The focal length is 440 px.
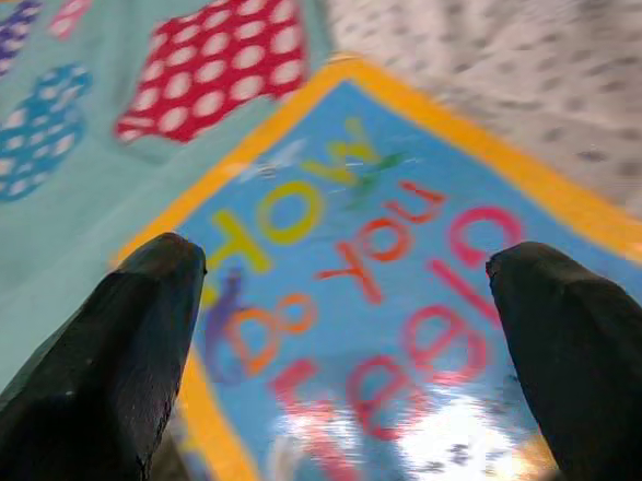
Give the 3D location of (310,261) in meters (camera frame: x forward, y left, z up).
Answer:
(0.183, 0.005, -0.009)

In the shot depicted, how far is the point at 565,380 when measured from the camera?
0.242 feet

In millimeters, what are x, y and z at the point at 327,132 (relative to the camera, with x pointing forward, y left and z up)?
(214, -3, 52)

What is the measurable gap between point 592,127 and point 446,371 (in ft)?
0.39

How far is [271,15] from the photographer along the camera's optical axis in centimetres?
30.7

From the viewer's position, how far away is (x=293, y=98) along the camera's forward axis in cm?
23.5

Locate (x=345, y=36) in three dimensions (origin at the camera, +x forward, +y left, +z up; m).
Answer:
(0.271, -0.015, 0.125)

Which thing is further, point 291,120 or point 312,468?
point 291,120

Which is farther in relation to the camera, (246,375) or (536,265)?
(246,375)

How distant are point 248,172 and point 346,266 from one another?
80 mm

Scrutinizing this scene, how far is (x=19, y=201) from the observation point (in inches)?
12.56

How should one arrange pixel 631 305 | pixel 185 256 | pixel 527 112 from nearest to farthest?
pixel 631 305 → pixel 185 256 → pixel 527 112

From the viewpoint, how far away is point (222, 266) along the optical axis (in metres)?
0.20

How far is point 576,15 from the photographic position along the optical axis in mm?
213

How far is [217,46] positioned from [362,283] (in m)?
0.23

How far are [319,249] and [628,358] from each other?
0.13 m

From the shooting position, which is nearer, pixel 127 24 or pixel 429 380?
pixel 429 380

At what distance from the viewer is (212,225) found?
214 mm

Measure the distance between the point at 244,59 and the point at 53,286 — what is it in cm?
18.5

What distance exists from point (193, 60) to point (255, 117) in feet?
0.35

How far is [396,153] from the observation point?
0.19 meters

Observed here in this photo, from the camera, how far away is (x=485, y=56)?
0.729 ft

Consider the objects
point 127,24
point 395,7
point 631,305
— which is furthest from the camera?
point 127,24
